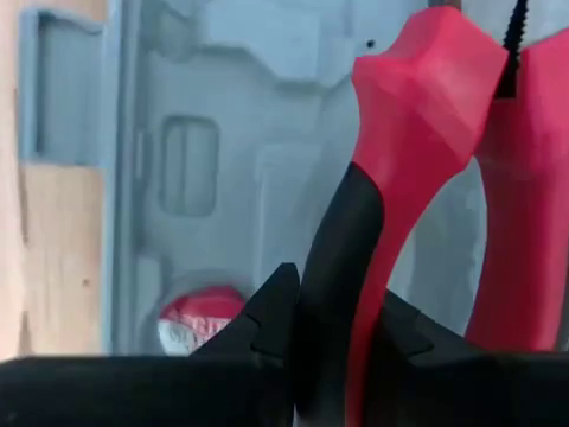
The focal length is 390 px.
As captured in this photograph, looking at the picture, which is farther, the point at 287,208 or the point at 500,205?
the point at 287,208

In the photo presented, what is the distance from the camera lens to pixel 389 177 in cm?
6.4

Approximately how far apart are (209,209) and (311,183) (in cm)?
3.6

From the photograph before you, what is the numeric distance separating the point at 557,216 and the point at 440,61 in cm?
4.0

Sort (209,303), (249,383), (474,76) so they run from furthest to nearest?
1. (209,303)
2. (474,76)
3. (249,383)

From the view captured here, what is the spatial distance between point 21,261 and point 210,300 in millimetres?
72

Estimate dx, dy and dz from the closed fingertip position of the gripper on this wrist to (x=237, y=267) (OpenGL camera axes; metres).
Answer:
(-0.027, 0.002, -0.022)

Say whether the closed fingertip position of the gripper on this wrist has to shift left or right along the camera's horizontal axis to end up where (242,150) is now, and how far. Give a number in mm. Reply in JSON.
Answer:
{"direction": "left", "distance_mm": 25}

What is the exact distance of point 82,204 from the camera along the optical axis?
0.138 metres

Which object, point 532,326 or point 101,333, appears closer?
point 532,326

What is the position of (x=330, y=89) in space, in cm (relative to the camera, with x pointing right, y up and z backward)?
(1.5, 4.2, -13.0)

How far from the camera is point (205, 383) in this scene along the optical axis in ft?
0.113

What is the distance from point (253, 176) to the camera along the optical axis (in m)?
0.131

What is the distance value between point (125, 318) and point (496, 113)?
4.92 inches

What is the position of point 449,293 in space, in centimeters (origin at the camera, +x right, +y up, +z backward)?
(6.0, -2.9, -13.8)

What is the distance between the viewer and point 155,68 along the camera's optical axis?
4.96 inches

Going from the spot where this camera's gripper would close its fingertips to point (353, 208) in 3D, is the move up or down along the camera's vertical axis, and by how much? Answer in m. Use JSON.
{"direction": "up", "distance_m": 0.021}

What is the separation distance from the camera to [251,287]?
13.2cm

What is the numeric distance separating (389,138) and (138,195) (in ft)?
0.301

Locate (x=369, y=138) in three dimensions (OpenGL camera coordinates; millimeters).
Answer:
(15, 13, -66)

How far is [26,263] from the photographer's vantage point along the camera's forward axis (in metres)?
0.138

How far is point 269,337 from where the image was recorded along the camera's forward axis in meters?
0.063

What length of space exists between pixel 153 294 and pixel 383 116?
0.100m

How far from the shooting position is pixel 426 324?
0.069m

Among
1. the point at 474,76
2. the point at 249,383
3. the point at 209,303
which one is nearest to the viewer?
the point at 249,383

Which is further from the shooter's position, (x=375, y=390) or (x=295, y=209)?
(x=295, y=209)

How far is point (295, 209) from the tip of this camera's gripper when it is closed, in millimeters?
32
